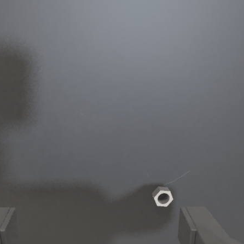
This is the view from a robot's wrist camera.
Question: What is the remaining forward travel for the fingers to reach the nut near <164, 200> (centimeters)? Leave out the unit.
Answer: 3.4

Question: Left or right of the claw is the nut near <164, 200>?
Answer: right

